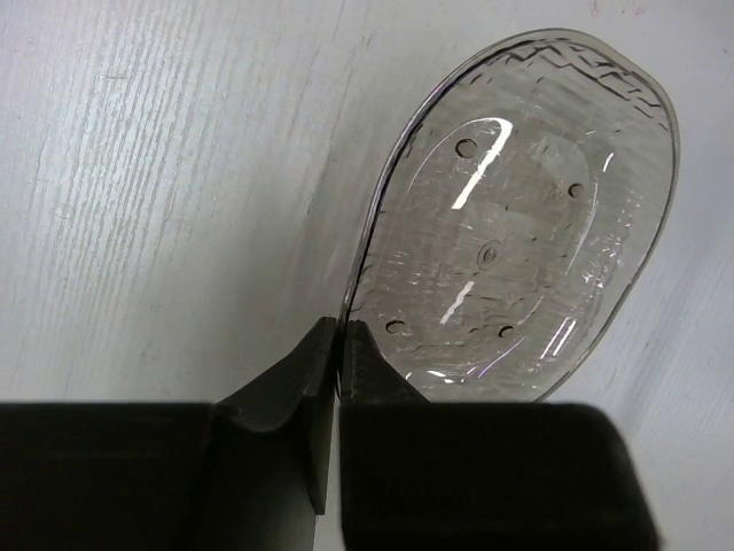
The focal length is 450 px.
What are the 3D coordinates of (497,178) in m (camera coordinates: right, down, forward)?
(0.048, -0.035, 0.155)

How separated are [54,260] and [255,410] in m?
0.116

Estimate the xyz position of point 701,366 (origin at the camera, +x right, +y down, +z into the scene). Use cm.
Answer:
(18.4, 4.7, 23.9)

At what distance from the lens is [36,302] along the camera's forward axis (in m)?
0.150

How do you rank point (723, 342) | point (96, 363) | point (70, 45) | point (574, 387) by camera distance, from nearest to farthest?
point (70, 45), point (96, 363), point (574, 387), point (723, 342)

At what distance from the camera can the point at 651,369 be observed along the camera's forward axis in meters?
0.230

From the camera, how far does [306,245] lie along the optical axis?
170 millimetres

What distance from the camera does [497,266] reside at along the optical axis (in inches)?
6.98

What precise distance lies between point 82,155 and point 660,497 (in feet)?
1.076

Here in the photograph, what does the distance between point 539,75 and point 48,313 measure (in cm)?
17.9

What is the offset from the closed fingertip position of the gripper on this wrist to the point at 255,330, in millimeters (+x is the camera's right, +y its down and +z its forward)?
(-34, 2, 22)

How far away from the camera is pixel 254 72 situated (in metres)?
0.152

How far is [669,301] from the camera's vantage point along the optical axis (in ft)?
0.732

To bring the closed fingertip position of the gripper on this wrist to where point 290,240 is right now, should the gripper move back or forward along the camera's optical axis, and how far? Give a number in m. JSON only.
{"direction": "forward", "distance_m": 0.019}

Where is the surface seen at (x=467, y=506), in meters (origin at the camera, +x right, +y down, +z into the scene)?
(0.007, 0.015, 0.029)

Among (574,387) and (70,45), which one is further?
(574,387)

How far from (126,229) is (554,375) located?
0.616 ft

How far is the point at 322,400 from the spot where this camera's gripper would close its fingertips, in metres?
0.047

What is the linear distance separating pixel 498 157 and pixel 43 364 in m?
0.172

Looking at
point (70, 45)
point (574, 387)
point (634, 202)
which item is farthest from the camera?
point (574, 387)

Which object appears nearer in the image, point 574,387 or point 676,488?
point 574,387

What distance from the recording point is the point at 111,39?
140 mm

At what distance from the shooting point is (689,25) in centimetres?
19.2

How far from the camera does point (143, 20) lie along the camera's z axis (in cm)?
14.1

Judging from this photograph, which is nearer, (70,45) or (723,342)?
(70,45)

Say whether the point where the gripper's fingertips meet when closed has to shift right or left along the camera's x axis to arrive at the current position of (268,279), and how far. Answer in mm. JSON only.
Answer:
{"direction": "left", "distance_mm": 28}
